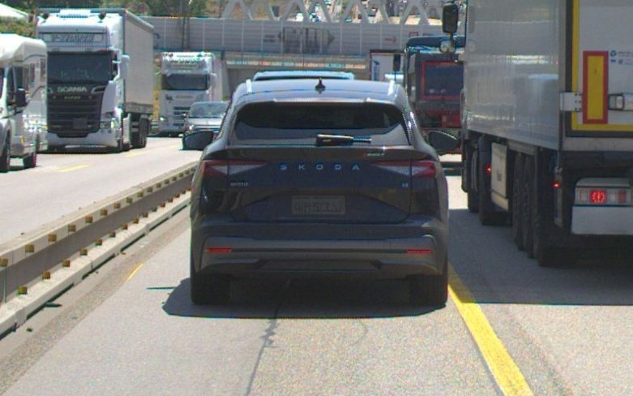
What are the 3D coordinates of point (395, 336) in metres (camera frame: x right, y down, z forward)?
(0.49, 0.85, 17.27)

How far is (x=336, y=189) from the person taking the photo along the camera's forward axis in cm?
1837

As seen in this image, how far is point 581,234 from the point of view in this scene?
23759 millimetres

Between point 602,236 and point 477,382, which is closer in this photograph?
point 477,382

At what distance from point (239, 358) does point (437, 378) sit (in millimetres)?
1486

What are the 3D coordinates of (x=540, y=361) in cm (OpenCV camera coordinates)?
(126, 92, 1571)

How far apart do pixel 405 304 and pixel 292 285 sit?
1570mm

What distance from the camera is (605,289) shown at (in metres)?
21.5

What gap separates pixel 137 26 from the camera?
255ft

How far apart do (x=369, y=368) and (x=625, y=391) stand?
165cm

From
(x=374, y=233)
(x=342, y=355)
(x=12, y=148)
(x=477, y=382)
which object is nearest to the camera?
(x=477, y=382)

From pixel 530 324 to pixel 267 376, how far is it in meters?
3.83

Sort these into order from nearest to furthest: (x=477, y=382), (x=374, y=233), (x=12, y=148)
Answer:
(x=477, y=382) → (x=374, y=233) → (x=12, y=148)

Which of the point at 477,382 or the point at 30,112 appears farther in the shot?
the point at 30,112

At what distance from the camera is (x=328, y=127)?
60.6ft

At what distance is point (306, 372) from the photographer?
14940mm

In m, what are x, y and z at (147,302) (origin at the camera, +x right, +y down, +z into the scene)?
(-1.21, 0.74, 19.83)

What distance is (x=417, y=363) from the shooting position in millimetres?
15619

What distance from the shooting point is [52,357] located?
1589 cm

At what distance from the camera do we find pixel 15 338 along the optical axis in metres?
16.4

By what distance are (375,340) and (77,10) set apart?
202 feet

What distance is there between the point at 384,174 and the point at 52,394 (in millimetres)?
5134
